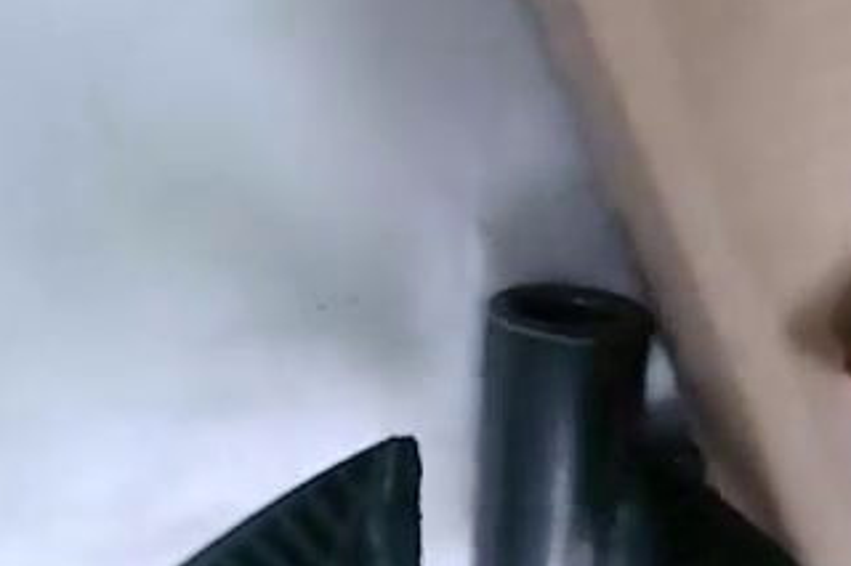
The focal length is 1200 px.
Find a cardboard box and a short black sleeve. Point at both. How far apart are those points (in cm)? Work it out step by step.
Cardboard box: pixel (679, 1), depth ≈ 11.2 cm
Short black sleeve: pixel (559, 453), depth ≈ 11.3 cm
Difference in the image plane ≈ 4.4 cm
Depth difference = 11.3 − 11.2 = 0.1 cm
Total distance = √(difference in the image plane² + depth difference²) = √(4.4² + 0.1²) = 4.4 cm
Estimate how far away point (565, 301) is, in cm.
11.8
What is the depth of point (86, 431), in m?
0.121
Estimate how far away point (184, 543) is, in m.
0.127
